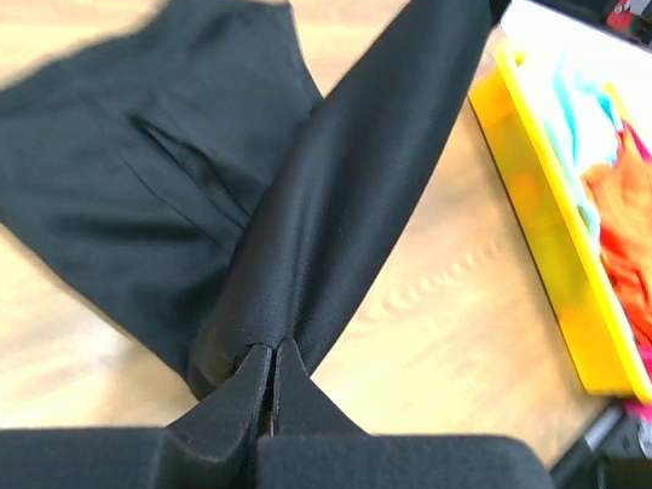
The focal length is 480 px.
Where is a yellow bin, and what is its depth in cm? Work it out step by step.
Pixel: (589, 314)
Edges: (491, 74), (628, 396)
Apparent span = sqrt((628 - 491)^2 + (396 - 74)^2) = 350 px
Real span ≈ 34.5 cm
Distance = focal length * real span / apparent span = 480 * 34.5 / 350 = 47.3 cm
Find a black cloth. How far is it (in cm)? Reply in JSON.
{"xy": [127, 161], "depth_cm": 28.9}
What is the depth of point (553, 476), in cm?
40.3
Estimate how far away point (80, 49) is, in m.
0.30
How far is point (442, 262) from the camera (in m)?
0.42
